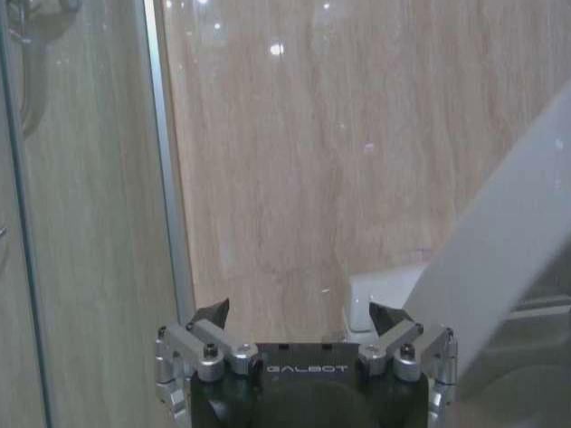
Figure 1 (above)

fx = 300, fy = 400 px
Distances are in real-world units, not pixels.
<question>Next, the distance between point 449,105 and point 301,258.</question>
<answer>44.0 cm</answer>
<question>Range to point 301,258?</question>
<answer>70.6 cm</answer>
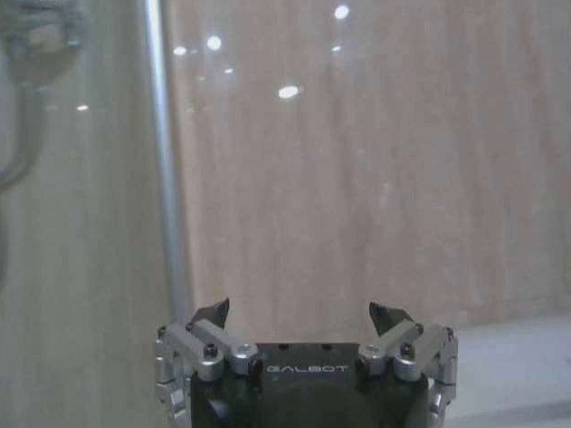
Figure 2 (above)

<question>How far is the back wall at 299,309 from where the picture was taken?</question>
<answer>60.5 cm</answer>
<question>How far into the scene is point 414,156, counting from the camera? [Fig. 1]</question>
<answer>68.4 cm</answer>
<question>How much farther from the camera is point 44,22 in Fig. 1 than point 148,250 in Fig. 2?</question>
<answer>9.5 cm</answer>
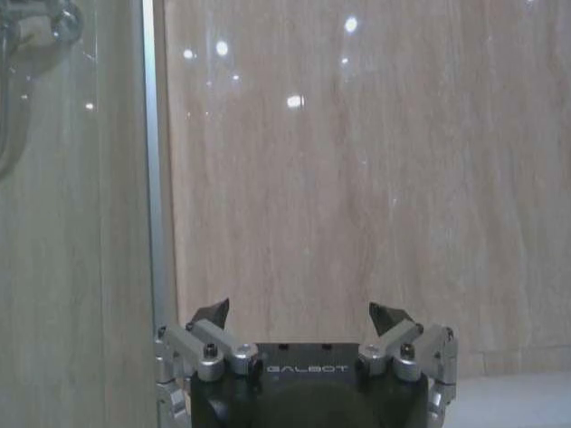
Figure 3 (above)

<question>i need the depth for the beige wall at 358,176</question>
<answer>57.3 cm</answer>
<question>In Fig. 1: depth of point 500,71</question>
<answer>66.9 cm</answer>
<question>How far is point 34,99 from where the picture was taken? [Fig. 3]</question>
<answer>60.3 cm</answer>
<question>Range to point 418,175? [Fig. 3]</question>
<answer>55.7 cm</answer>
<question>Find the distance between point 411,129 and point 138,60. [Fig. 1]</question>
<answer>64.5 cm</answer>
